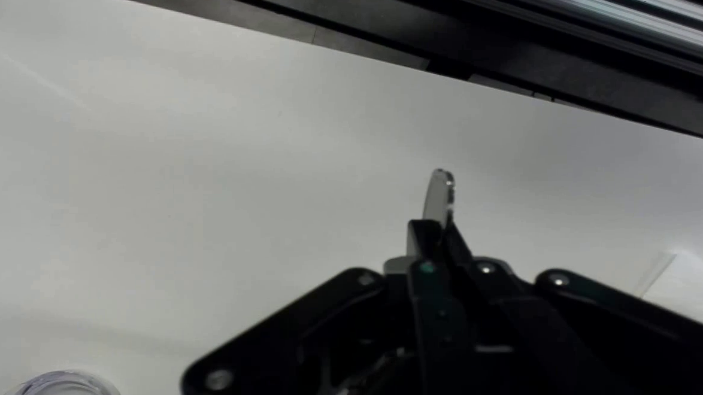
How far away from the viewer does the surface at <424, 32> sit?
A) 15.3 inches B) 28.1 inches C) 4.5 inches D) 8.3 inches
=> A
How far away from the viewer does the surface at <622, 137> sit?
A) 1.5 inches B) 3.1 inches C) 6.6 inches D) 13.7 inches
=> D
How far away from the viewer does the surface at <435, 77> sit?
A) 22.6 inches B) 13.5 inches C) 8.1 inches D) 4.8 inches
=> B
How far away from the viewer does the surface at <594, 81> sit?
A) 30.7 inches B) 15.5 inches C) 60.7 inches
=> B
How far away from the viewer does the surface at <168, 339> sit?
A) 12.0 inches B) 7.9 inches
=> A
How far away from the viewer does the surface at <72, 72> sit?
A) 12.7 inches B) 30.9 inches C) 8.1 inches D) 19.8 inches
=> A
